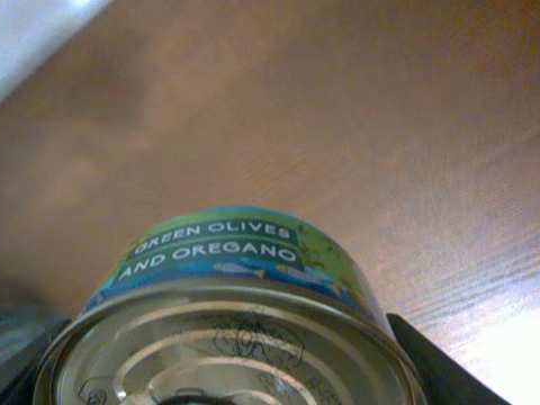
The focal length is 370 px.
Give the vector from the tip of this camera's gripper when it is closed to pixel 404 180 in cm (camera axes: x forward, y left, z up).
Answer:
(22.5, -12.2, 5.3)

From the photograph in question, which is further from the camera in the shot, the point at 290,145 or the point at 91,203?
the point at 91,203

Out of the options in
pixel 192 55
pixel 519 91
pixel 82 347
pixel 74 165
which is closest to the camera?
pixel 82 347

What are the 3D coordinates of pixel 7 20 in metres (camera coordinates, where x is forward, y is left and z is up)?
(0.299, 0.234, 0.163)

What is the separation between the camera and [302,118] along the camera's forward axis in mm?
330

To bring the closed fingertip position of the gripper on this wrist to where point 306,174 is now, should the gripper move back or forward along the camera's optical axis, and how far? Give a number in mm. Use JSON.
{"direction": "forward", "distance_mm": 237}

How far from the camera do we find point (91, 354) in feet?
0.205

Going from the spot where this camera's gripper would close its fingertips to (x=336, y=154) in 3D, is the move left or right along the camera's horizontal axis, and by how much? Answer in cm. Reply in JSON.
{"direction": "right", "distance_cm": 6.8}

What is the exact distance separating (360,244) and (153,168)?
8.15 inches

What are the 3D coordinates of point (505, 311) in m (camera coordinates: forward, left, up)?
(0.312, -0.187, -0.087)

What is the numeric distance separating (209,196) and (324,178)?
10.7 centimetres

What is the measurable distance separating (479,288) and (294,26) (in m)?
0.271

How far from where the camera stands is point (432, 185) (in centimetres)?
31.6

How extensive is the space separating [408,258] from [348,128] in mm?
121

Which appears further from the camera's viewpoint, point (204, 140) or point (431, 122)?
point (204, 140)

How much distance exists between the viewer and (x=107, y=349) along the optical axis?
0.203 ft

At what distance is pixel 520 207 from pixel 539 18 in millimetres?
145

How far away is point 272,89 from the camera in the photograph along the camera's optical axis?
13.09 inches

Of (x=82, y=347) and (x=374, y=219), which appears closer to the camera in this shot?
(x=82, y=347)

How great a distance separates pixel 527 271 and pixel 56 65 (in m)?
0.476

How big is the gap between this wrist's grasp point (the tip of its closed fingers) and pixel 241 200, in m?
0.249

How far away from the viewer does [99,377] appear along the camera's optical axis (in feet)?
0.212

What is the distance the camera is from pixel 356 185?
0.325 meters

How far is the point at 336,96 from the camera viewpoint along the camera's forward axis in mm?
325

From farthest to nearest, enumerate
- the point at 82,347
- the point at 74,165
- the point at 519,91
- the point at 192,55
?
the point at 74,165 → the point at 192,55 → the point at 519,91 → the point at 82,347

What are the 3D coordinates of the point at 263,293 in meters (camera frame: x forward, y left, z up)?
(0.058, 0.001, -0.014)

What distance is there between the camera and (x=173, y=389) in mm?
65
